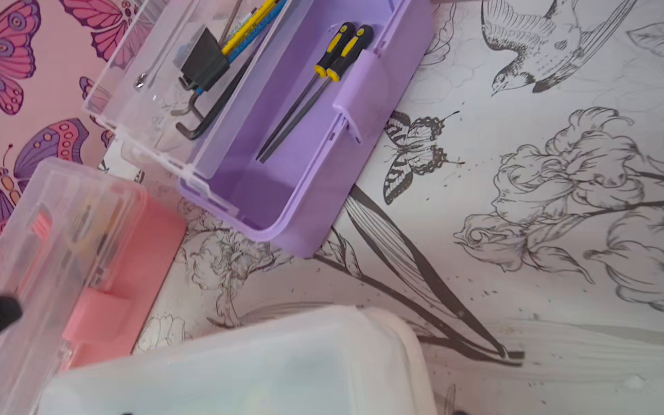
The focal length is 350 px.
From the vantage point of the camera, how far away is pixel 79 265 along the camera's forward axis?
1.036ft

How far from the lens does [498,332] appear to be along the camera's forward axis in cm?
24.2

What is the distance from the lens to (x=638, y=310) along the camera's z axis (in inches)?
8.73

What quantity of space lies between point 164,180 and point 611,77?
1.580ft

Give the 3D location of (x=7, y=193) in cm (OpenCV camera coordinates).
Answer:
(-56.3, -2.4, 54.0)

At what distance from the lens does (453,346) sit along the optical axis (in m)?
0.249

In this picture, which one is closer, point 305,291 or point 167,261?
point 305,291

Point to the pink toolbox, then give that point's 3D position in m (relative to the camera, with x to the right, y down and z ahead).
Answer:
[136,248], at (-0.213, 0.041, 0.350)

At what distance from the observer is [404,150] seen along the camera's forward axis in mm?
334

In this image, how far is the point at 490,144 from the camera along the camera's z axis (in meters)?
0.302

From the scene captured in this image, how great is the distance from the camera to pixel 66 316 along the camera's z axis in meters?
0.303

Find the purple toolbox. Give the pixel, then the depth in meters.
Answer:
(285,174), 0.385 meters

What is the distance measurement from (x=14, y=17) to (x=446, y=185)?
0.685 m

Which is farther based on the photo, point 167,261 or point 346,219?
point 167,261

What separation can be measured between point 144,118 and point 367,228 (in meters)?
0.256

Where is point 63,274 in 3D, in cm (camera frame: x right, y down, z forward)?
(-26.5, 6.1, 30.8)

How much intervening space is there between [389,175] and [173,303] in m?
0.272

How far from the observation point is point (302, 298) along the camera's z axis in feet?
1.023

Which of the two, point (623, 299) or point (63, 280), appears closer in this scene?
point (623, 299)
